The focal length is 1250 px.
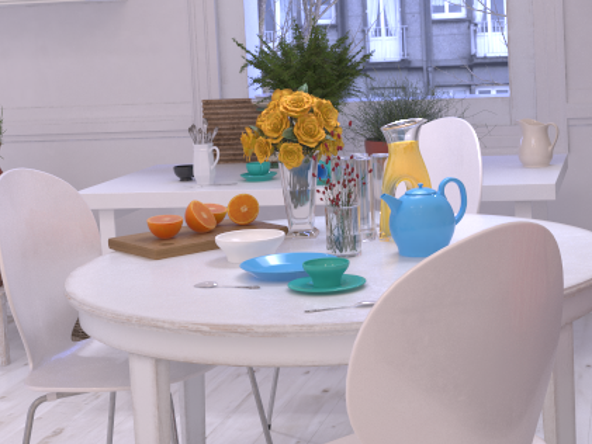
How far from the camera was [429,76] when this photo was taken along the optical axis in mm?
8001

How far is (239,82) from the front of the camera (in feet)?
16.0

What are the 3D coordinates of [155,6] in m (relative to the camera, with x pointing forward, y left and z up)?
(4.89, 0.55, 0.84)

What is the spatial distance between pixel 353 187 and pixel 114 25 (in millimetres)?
2360

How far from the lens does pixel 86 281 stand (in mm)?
2552

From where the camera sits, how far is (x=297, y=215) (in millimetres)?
2881

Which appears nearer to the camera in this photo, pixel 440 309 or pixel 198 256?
pixel 440 309

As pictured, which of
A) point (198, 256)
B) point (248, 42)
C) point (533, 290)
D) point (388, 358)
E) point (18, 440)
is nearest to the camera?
point (388, 358)

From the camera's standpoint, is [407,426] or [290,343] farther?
[290,343]

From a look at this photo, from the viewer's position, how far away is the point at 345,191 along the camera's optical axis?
265cm

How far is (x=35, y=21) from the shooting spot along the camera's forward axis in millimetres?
5032

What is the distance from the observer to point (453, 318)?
1.64 metres

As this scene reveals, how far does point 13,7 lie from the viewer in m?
5.04

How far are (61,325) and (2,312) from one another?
1.68 m

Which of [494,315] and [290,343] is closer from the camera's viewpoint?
[494,315]

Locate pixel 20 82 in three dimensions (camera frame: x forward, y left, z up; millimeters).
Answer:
(5090, 1099, 565)

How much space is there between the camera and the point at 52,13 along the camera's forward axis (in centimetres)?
501

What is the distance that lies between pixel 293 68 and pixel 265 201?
0.55 meters

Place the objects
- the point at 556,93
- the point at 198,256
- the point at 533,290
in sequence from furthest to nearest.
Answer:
the point at 556,93
the point at 198,256
the point at 533,290

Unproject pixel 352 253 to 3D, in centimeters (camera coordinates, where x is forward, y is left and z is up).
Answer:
(262, -12, -7)

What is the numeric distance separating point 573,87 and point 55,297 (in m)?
2.40

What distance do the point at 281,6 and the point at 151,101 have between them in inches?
133

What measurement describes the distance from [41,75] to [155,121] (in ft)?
1.69
